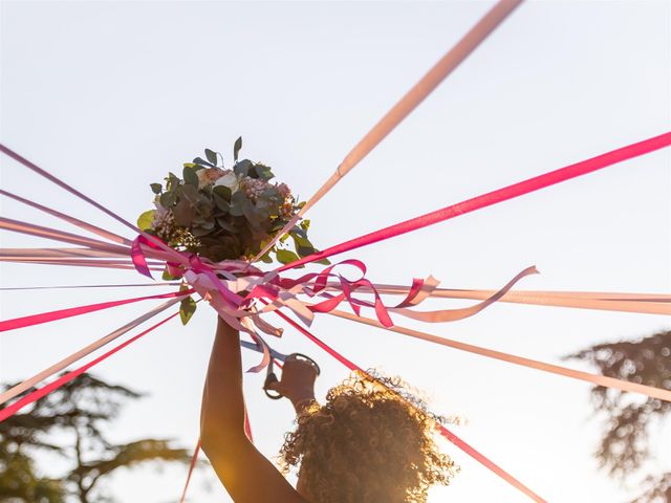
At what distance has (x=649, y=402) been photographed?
483 inches

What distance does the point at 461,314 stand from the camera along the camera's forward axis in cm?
311

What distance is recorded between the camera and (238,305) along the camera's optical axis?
3.25 metres

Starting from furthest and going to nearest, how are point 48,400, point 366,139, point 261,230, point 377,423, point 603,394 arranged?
point 48,400 → point 603,394 → point 261,230 → point 377,423 → point 366,139

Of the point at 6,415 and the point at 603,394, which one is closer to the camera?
the point at 6,415

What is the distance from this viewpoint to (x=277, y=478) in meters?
2.95

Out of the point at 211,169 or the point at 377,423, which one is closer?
the point at 377,423

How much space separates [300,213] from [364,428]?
887 millimetres

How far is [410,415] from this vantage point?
323 centimetres

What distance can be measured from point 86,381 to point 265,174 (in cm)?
1565

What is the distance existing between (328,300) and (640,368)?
920 cm

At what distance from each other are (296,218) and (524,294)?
873mm

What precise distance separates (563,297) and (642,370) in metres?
8.77

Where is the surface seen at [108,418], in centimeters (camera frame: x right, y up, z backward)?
(-428, -315, -1866)

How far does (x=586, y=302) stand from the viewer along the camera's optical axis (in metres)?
3.67

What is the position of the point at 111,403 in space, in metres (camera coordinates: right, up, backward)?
(-4.26, -2.90, -18.83)

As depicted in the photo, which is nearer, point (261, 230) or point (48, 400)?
point (261, 230)

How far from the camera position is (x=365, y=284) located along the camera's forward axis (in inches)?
136

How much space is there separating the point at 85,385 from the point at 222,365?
1624cm

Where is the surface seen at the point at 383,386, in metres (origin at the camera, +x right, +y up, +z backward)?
(0.16, -0.45, -3.31)

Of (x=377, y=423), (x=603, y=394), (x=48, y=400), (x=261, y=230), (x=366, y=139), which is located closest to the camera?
(x=366, y=139)

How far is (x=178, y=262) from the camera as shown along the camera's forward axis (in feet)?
11.9

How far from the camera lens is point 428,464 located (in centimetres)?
315
